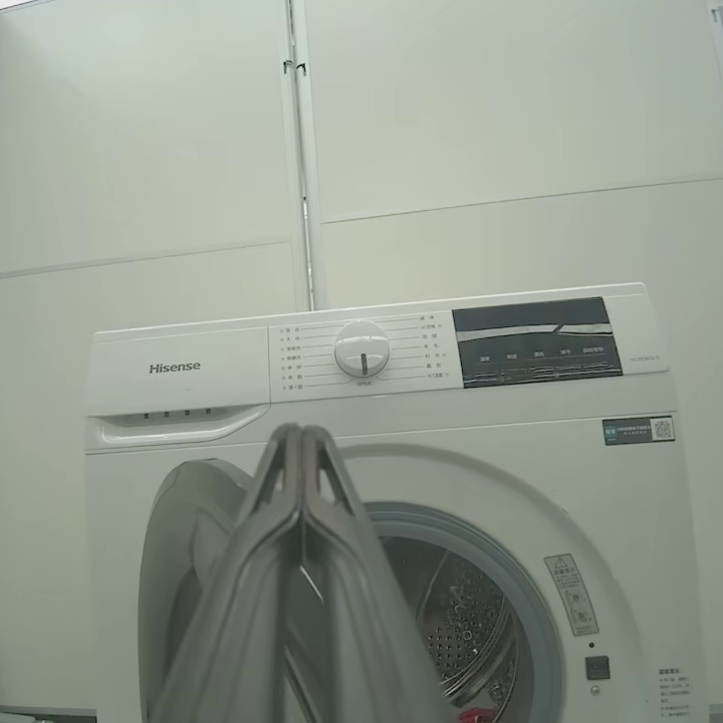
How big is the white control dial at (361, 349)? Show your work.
Real size: about 4.5 cm
Endpoints: (341, 370), (382, 329)
Size in the image = sqrt((382 - 341)^2 + (370 - 329)^2) = 58 px
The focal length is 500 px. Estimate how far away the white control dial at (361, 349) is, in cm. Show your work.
Distance from the camera = focal length * real size / size in the image = 500 * 4.5 / 58 = 38.8 cm
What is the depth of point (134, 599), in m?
0.363
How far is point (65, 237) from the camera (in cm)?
102.4
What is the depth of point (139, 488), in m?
0.366
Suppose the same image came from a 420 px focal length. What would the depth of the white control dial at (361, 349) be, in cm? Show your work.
Distance from the camera = focal length * real size / size in the image = 420 * 4.5 / 58 = 32.6 cm
